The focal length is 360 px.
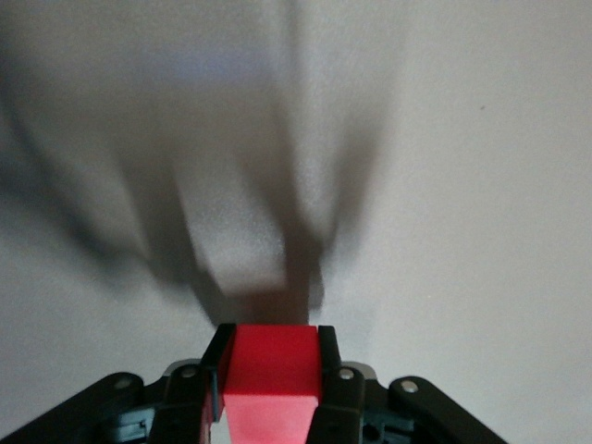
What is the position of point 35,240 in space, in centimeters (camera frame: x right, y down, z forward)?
(-9.0, 0.5, 12.1)

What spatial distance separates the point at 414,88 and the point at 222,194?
0.231ft

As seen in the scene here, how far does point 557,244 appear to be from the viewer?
0.160 metres

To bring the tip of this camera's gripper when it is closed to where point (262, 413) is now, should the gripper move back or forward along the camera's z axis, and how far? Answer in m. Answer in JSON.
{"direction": "back", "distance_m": 0.043}

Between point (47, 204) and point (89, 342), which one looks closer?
point (47, 204)

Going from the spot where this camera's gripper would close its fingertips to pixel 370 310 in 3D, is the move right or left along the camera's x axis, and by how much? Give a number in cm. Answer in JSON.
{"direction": "right", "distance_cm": 4.4}

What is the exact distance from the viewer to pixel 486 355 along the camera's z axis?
0.664 feet

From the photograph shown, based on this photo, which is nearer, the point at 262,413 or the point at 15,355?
the point at 262,413

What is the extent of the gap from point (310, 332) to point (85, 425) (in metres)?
0.077

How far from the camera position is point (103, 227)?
122 mm

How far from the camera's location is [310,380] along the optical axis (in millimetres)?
122

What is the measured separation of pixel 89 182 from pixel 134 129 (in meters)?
0.024

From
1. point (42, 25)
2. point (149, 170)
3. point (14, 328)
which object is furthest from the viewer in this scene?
point (14, 328)

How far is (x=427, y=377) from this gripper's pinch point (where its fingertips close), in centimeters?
9.9

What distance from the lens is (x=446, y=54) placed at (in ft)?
0.349

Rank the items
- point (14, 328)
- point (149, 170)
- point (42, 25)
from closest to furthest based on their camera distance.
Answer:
point (42, 25) < point (149, 170) < point (14, 328)

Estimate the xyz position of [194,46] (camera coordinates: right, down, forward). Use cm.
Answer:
(-2.8, -4.8, 9.5)

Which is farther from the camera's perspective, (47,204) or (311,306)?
(311,306)

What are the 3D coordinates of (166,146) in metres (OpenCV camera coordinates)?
(-0.040, -0.024, 0.109)

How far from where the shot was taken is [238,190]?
0.120 metres

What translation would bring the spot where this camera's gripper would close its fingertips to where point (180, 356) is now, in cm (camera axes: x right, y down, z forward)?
(-4.5, -0.1, 0.2)

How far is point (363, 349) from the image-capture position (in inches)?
7.22

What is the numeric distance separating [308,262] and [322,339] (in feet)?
0.104

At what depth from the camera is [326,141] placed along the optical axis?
115mm

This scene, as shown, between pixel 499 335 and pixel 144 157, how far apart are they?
0.640 feet

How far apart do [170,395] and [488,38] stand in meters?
0.142

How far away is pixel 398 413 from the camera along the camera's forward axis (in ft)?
0.342
